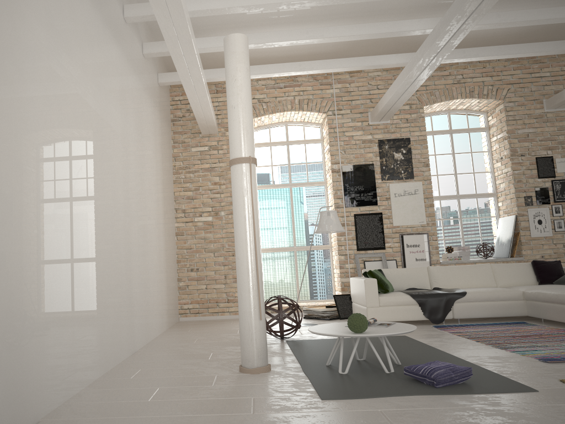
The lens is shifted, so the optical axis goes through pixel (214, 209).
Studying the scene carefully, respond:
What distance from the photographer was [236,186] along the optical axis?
4.49 metres

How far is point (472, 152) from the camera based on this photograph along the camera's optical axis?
970 centimetres

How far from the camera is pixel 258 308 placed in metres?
4.34

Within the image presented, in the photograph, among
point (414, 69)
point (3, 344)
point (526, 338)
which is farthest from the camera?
point (414, 69)

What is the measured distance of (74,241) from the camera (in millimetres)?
4020

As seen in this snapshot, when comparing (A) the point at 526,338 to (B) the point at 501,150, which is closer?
(A) the point at 526,338

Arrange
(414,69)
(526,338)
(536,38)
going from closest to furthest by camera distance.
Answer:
(526,338) → (414,69) → (536,38)

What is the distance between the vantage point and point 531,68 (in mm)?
9116

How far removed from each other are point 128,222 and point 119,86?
159 centimetres

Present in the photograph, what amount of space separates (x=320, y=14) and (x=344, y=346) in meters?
5.13

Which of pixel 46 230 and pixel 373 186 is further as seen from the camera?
pixel 373 186

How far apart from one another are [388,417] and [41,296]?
2324 millimetres

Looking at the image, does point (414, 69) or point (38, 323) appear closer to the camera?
point (38, 323)

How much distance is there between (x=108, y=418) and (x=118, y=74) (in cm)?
392

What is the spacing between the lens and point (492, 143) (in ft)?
31.4

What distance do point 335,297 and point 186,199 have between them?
3264 mm

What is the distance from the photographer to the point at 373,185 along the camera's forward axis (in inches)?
357

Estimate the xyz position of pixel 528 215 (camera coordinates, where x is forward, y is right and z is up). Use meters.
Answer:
(8.81, 5.62, -0.11)

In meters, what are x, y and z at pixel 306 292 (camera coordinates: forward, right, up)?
(9.65, 1.80, -1.62)

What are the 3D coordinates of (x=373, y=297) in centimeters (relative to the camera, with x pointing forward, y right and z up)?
(682, 220, -122)

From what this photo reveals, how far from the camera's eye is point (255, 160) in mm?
4537

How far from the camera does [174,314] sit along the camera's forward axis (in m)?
8.59

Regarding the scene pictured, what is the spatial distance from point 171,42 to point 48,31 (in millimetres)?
2088
